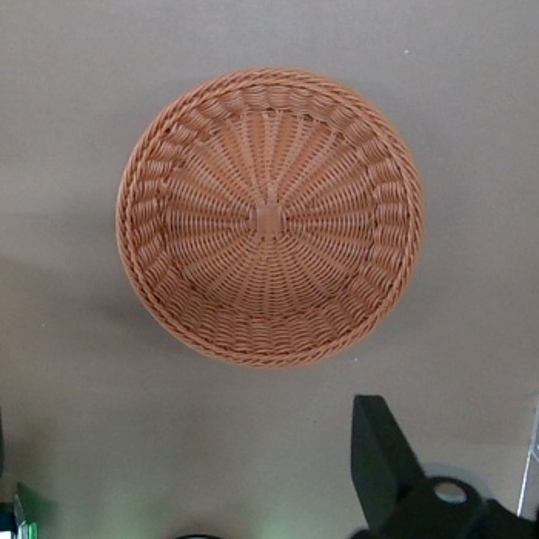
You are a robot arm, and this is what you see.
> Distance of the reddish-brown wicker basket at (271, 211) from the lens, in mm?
613 mm
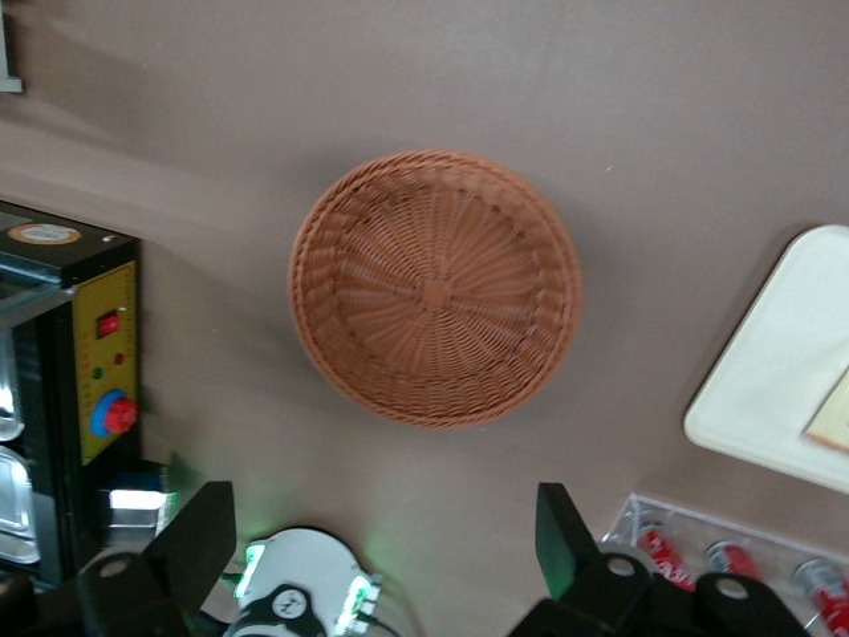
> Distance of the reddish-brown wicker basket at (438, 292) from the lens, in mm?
557 mm
